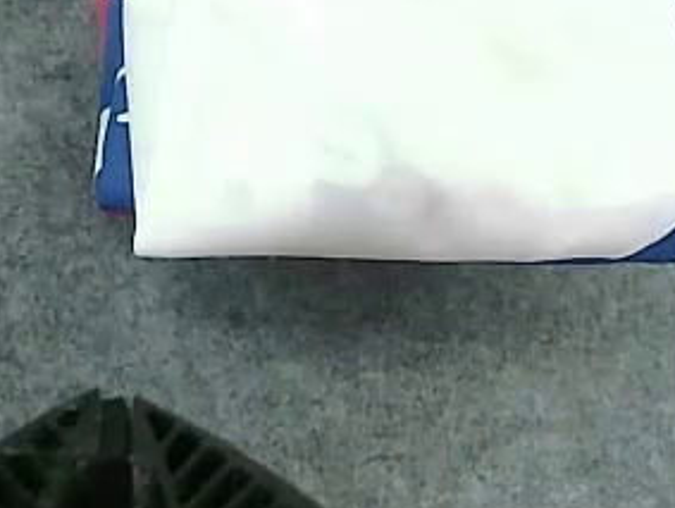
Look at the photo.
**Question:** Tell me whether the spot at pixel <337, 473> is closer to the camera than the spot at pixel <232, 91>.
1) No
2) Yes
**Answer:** 1

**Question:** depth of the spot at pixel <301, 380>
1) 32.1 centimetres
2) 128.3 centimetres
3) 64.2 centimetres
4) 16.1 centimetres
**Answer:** 1

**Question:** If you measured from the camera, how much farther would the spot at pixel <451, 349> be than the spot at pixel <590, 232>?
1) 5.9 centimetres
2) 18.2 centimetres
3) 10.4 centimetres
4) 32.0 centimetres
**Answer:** 1

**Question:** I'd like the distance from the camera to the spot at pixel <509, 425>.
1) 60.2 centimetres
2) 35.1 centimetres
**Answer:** 2

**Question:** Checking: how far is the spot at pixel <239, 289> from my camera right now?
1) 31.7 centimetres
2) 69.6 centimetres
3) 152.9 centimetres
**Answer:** 1

